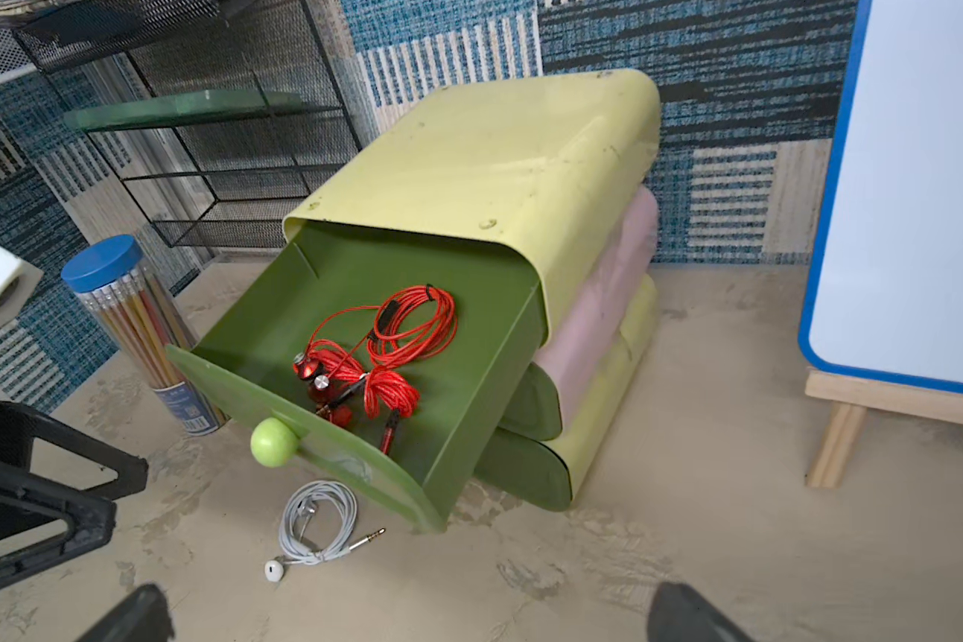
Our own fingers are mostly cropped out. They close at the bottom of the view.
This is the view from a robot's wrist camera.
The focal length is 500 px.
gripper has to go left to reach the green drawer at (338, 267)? yes
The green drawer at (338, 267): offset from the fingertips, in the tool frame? left 2.4 inches, down 1.8 inches, forward 12.0 inches
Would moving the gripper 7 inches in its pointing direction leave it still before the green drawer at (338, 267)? yes
